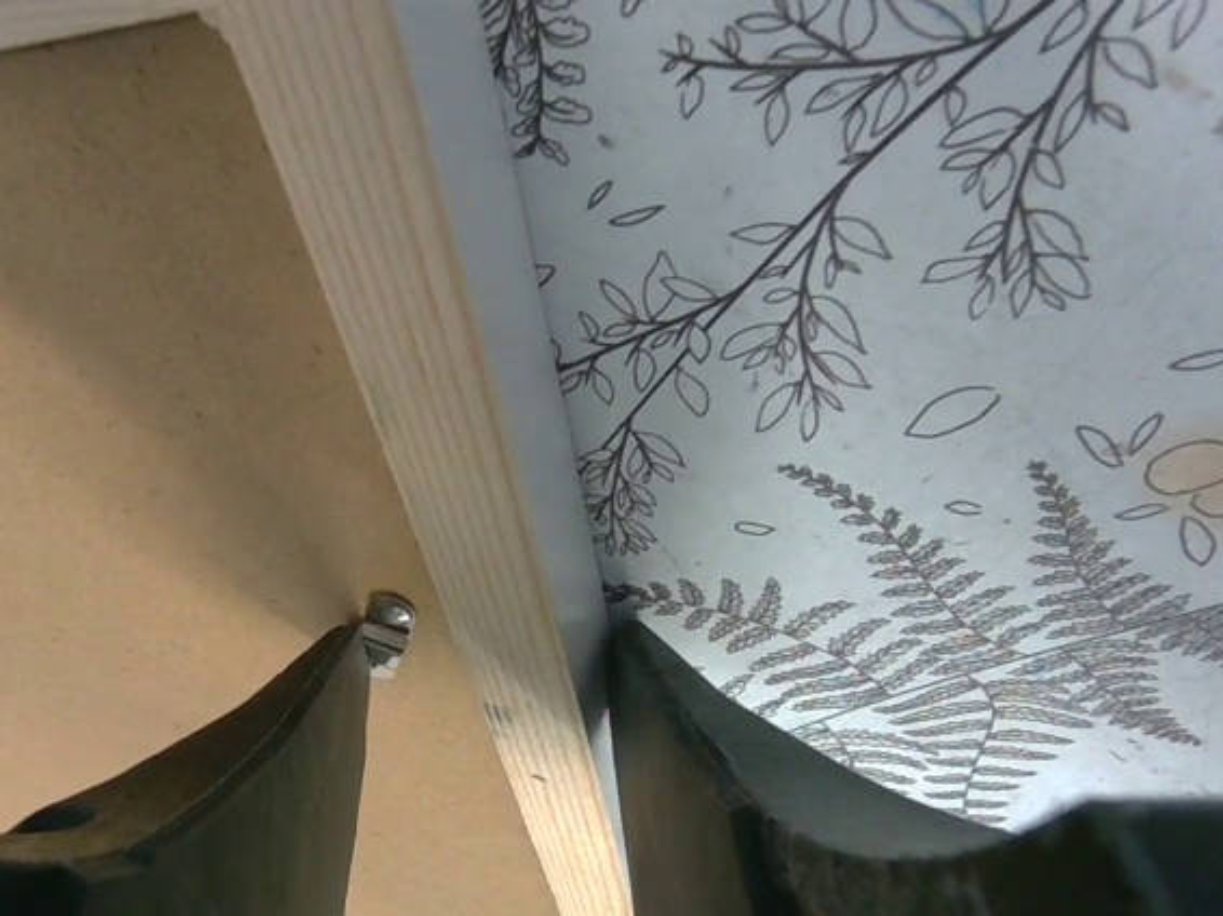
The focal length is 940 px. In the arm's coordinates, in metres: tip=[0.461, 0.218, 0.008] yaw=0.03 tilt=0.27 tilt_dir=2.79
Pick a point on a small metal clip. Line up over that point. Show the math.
Small metal clip: at (392, 610)
Spot straight below the gripper: (487, 643)
Error right in the picture ≈ -0.015 m
Error up in the picture ≈ 0.006 m
Picture right, in the arm's axes = (cos(yaw), sin(yaw)) = (cos(0.03), sin(0.03)) = (1.000, 0.030)
Picture up, in the arm's axes = (-sin(yaw), cos(yaw)) = (-0.030, 1.000)
Move = error right · picture right + error up · picture up = -0.015 · (1.000, 0.030) + 0.006 · (-0.030, 1.000) = (-0.015, 0.006) m
Target = tip + move = (0.461, 0.218) + (-0.015, 0.006) = (0.446, 0.224) m
Distance to move = √((-0.015)² + 0.006²) = 0.016 m
Already lined up (within 0.02 m)? 0.016 < 0.02, so yes
